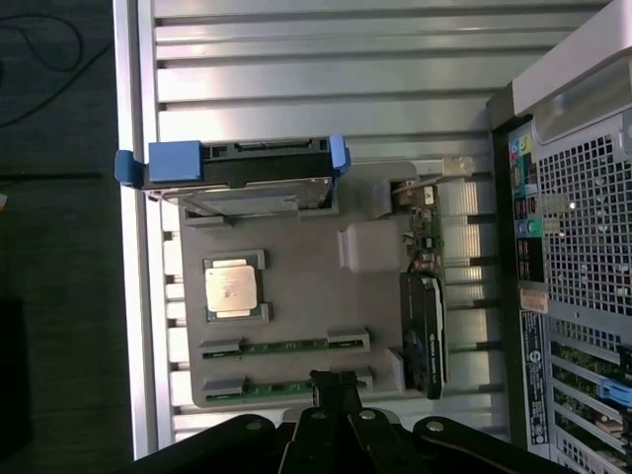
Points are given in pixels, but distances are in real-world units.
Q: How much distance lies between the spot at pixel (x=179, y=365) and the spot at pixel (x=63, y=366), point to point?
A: 1.072 meters
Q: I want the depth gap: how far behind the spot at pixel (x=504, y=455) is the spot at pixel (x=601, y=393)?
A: 0.154 meters
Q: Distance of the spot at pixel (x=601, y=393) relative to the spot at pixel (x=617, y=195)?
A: 0.124 meters
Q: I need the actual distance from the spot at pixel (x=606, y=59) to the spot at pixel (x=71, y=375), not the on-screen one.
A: 1.415 meters
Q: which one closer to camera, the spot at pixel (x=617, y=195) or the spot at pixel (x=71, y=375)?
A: the spot at pixel (x=617, y=195)
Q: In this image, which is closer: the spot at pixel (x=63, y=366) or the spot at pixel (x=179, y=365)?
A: the spot at pixel (x=179, y=365)
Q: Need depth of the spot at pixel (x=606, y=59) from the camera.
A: 0.217 meters
